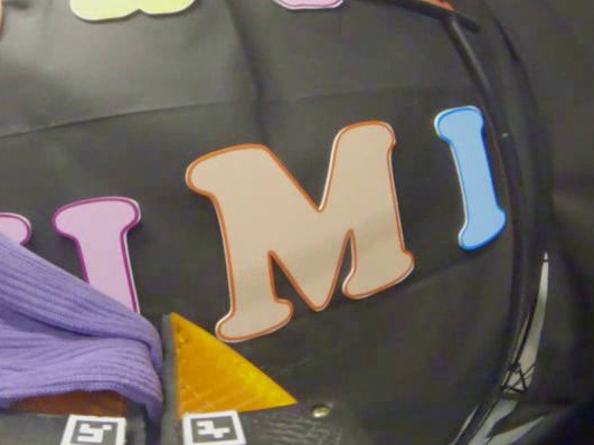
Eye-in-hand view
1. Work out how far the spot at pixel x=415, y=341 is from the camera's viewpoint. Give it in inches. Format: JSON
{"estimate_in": 23}
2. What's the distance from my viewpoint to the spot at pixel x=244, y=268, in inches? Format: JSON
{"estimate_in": 19}
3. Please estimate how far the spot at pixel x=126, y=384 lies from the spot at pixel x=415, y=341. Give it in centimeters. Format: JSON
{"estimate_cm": 60}
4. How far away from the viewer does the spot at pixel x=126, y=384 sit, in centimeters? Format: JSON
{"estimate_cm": 8}
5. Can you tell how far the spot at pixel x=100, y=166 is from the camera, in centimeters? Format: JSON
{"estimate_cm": 42}
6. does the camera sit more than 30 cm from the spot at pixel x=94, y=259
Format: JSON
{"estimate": true}
